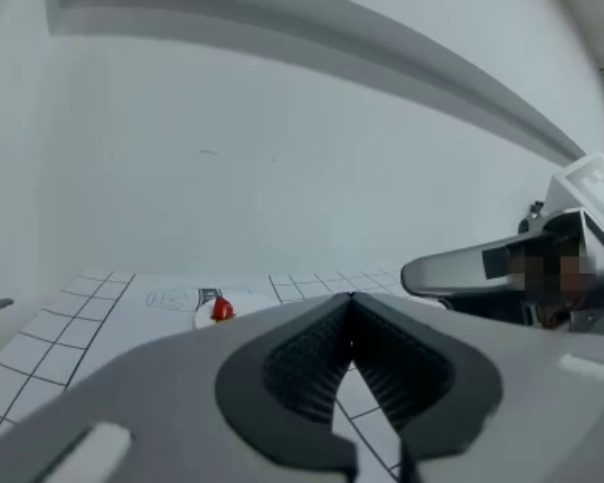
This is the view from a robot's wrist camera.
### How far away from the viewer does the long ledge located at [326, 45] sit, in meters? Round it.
The depth of the long ledge located at [326, 45] is 0.53 m.

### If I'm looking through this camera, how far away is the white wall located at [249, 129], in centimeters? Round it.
In this image, the depth of the white wall located at [249, 129] is roughly 57 cm.

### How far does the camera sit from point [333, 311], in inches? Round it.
The depth of point [333, 311] is 4 in.

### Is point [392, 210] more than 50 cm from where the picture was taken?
Yes.

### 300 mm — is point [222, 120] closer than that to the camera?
No.

